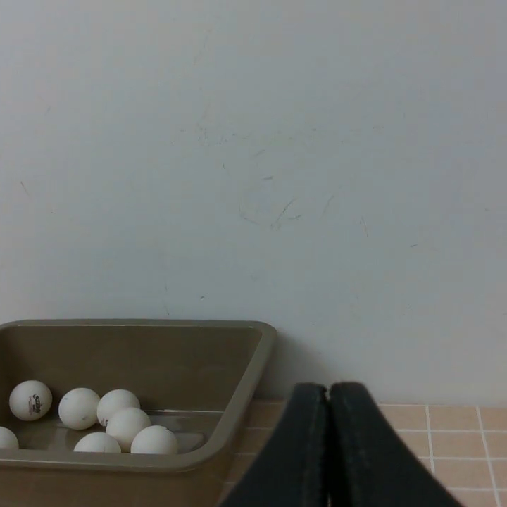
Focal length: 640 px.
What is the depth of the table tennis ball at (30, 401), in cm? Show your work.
True size ≈ 3.9 cm
Edges: (30, 380), (30, 420)
Size in pixels = 420 - 380 = 40 px
Distance = focal length * true size / size in pixels = 640 * 3.9 / 40 = 62.4 cm
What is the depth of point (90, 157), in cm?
60.9
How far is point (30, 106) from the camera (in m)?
0.599
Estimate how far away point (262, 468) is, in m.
0.085
